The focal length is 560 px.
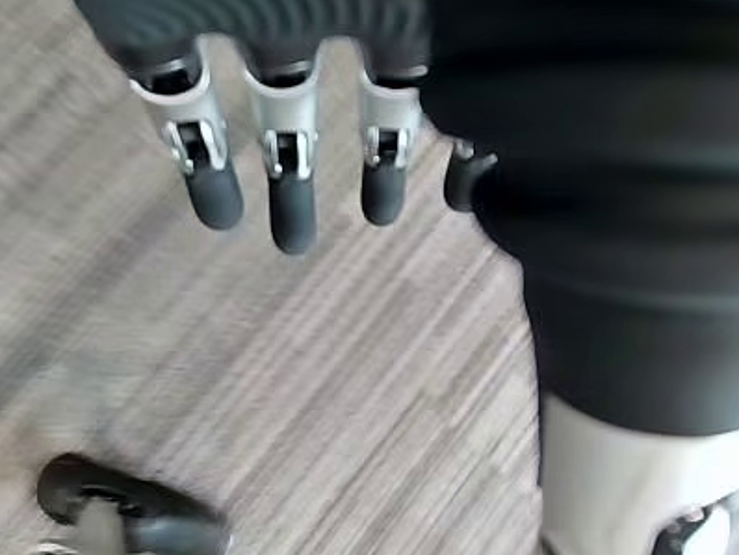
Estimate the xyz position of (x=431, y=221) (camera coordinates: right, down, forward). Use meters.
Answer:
(0.072, -0.064, 0.674)

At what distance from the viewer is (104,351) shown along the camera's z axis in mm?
534

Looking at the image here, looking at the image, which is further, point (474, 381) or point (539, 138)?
point (474, 381)

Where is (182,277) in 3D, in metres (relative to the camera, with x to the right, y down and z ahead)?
(-0.188, 0.001, 0.563)

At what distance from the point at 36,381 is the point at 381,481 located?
38.0 cm

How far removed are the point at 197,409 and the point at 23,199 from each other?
0.831ft

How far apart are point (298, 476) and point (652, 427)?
1.880ft

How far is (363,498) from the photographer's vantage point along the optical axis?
0.632 metres

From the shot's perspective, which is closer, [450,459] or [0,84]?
[0,84]

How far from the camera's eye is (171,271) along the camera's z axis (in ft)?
1.835

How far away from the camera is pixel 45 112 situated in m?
0.525

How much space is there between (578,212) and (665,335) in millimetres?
18

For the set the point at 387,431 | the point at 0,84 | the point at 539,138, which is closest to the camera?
the point at 539,138

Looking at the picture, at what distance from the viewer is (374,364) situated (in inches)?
25.24

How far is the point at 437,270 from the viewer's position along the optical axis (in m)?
0.676

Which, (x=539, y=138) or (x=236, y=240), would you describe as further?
(x=236, y=240)

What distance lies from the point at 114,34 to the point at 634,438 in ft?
0.313

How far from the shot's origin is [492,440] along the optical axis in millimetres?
706

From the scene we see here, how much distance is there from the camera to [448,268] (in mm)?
682

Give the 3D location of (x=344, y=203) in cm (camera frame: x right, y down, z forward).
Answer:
(-2.8, -8.0, 63.1)

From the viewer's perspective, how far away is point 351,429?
629 mm

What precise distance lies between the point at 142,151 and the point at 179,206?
2.40 inches

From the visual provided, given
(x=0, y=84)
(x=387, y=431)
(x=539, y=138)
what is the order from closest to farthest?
(x=539, y=138)
(x=0, y=84)
(x=387, y=431)
